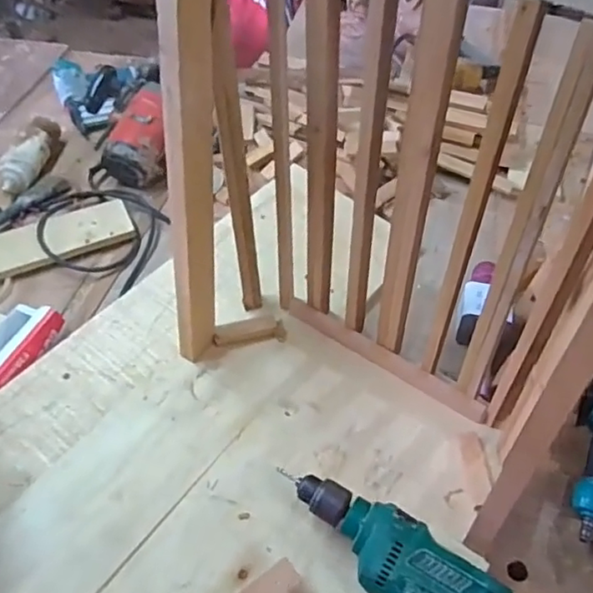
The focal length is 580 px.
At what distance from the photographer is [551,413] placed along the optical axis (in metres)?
0.484

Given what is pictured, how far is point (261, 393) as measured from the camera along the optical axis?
2.515ft

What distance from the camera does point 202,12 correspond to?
1.729 ft

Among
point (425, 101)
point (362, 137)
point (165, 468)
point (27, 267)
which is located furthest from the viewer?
point (27, 267)

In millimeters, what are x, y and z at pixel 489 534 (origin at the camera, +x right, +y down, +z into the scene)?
(202, 249, 594)

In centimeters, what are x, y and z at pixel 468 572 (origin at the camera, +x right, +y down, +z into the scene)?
(17.0, 27.1, 55.8)

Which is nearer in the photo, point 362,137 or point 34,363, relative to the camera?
point 362,137

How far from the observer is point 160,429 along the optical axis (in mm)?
738

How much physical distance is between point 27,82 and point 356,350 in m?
1.044

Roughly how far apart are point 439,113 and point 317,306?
36.4 centimetres

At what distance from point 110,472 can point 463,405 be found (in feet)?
1.441

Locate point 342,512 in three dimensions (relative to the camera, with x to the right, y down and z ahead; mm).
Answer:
(50, 228, 608)

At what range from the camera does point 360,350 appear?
79.1 cm

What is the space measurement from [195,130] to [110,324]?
37.5 centimetres

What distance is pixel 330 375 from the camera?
0.778 metres

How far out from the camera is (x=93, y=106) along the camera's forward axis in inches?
44.13

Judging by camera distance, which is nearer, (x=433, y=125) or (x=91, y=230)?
(x=433, y=125)

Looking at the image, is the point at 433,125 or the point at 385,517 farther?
the point at 385,517

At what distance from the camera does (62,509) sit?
673mm

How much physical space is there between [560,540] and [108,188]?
941 mm

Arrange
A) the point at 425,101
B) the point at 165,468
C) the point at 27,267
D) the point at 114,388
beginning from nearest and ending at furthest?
the point at 425,101 < the point at 165,468 < the point at 114,388 < the point at 27,267

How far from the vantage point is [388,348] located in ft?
2.515

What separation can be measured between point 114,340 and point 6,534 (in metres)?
0.276
